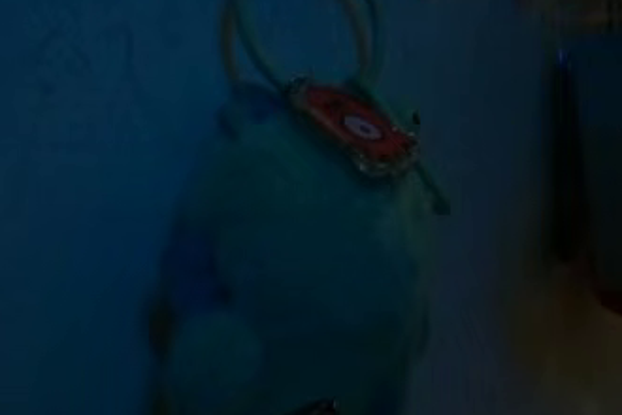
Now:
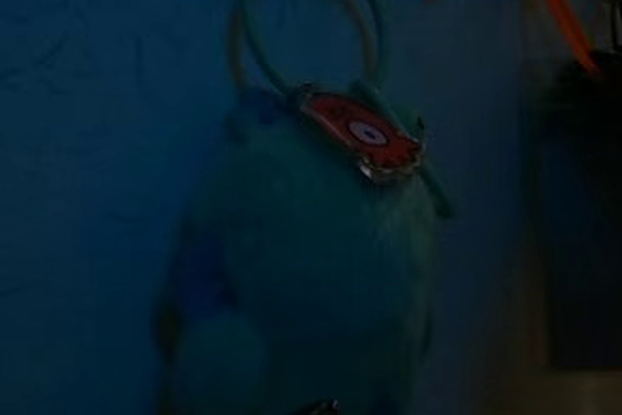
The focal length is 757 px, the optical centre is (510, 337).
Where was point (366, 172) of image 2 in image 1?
[361, 167]
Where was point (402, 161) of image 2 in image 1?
[397, 155]
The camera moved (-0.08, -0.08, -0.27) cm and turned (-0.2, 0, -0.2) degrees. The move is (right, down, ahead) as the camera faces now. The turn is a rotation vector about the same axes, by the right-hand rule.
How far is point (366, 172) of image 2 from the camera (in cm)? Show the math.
Same point in image 1: (361, 167)
Lens distortion: small
Without the rotation = (361, 167) rotated by (0.2, 0, 0.2) degrees = (361, 164)
Shift in y = 164 - 172 = -8 px, too small to triangulate
Estimated depth: about 16.8 cm
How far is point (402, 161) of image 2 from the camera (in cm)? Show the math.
Same point in image 1: (397, 155)
Lens distortion: small
Without the rotation = (397, 155) rotated by (0.2, 0, 0.2) degrees = (398, 152)
Shift in y = 152 - 161 = -9 px, too small to triangulate
Estimated depth: about 17.4 cm
